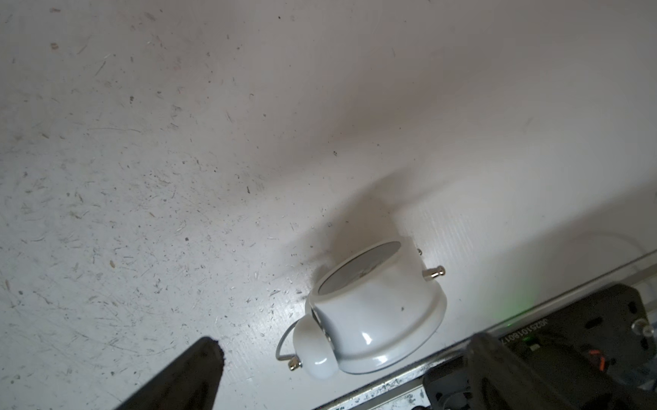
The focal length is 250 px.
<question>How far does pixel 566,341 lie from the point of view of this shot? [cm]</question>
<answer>21.0cm.</answer>
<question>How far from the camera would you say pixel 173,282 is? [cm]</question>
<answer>23.1cm.</answer>
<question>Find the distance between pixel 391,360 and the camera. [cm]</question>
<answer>13.8cm.</answer>
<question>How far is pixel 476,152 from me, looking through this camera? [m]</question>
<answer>0.208m.</answer>
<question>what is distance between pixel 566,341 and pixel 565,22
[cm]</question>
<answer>24.9cm.</answer>
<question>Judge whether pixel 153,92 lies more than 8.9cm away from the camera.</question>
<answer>Yes.</answer>
